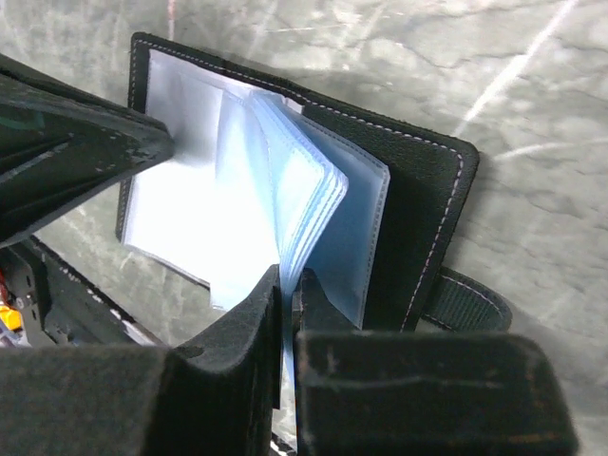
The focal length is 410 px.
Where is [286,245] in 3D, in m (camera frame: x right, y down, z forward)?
(-0.005, 0.005, 0.118)

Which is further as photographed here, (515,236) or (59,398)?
(515,236)

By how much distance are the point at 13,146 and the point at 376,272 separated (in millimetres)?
136

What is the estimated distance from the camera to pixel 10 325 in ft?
1.340

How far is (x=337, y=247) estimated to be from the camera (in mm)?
135

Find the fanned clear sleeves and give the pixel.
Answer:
(316, 199)

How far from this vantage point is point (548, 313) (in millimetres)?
119

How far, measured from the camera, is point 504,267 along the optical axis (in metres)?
0.122

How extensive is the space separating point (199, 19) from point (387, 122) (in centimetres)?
9.0

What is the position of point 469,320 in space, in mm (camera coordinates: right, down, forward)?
(53, 30, 131)

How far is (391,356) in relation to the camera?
0.033 metres

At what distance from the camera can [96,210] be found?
0.832ft

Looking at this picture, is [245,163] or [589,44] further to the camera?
[245,163]

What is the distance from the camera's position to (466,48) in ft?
0.363

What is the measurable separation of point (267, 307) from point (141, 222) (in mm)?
142

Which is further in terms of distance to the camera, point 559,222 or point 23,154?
point 23,154

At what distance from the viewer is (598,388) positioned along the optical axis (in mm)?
116

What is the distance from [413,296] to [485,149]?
0.052 metres
